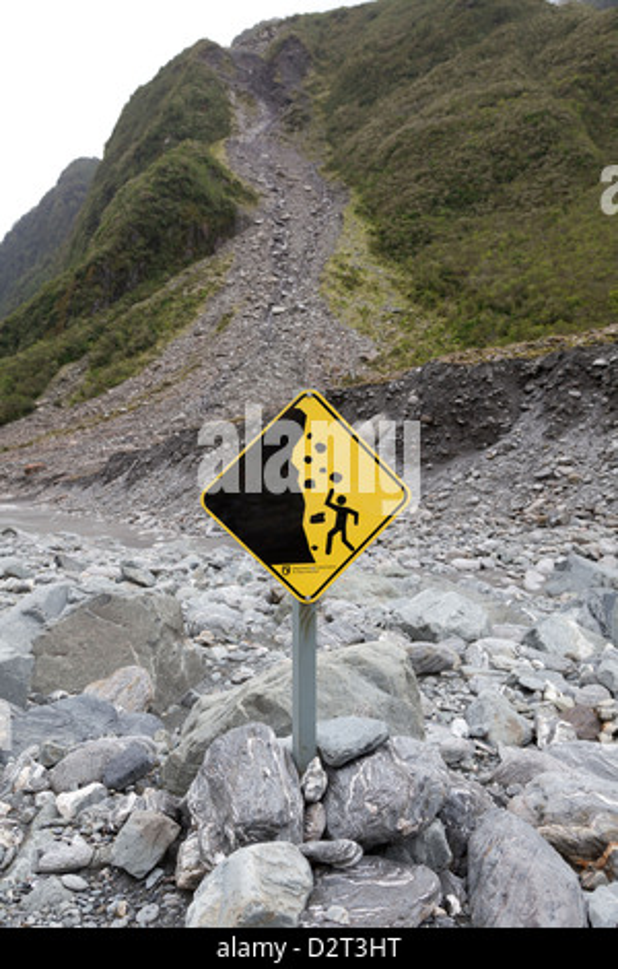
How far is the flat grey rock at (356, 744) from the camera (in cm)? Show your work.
Endpoints: (316, 738), (388, 738)
Real size ~ 34.5 cm
Apparent size = 388 - 316 = 72 px
Focal length ~ 560 px
Distance from the camera = focal length * real size / apparent size = 560 * 34.5 / 72 = 268.3 cm
